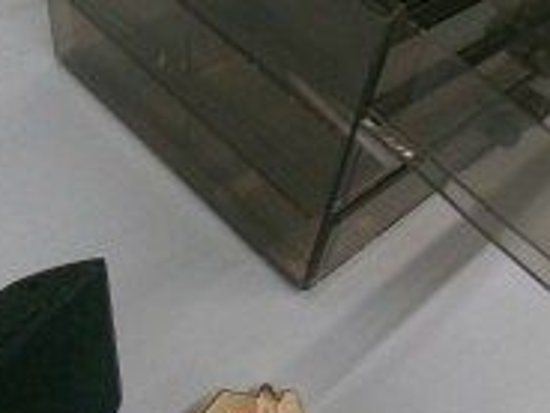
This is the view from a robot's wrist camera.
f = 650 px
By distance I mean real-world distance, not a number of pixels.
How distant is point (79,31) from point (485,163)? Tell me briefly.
As the crow flies, point (485,163) to point (79,31) is 15.5 centimeters.

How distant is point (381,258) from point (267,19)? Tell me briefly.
As the crow flies, point (267,19) to point (381,258) is 10.0 centimeters.

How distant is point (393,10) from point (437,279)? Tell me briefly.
As the crow flies, point (437,279) to point (393,10) is 11.7 centimeters.

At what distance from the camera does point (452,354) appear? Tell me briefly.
The distance from the camera to point (452,354) is 20.4 centimeters.

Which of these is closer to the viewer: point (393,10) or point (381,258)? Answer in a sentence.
Between point (393,10) and point (381,258), the lens is nearest to point (393,10).

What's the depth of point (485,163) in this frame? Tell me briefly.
Point (485,163) sits 13.7 centimeters from the camera.

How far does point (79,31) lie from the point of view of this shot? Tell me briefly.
The range from the camera to point (79,31) is 23.4 centimeters.

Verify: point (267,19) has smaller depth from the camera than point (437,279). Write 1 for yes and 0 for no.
1

